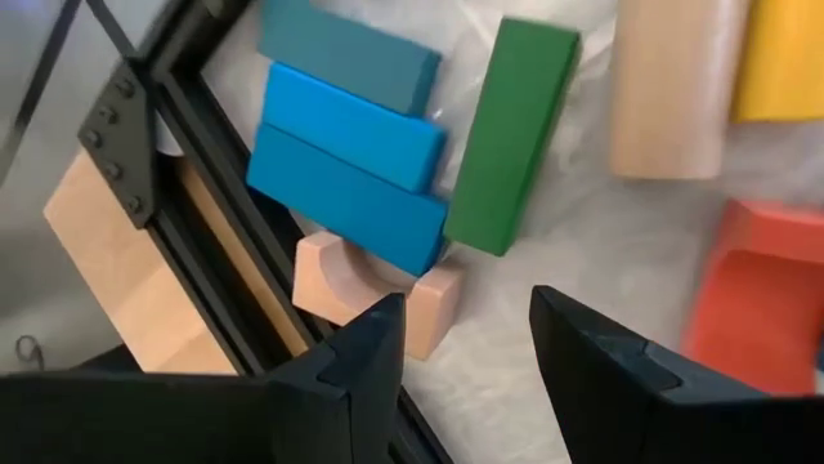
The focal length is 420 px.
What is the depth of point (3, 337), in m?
2.06
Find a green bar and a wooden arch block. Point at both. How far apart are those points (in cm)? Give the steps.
Green bar: at (513, 135), depth ≈ 13.0 cm
Wooden arch block: at (343, 279), depth ≈ 16.5 cm
Gap in the image plane ≈ 7.6 cm
Depth gap = 16.5 - 13.0 = 3.5 cm
Total distance = √(gap in the image plane² + depth gap²) = √(7.6² + 3.5²) = 8.4 cm
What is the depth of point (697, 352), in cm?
12.5
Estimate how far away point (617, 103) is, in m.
0.11
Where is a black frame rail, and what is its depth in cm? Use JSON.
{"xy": [193, 168], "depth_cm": 19.2}
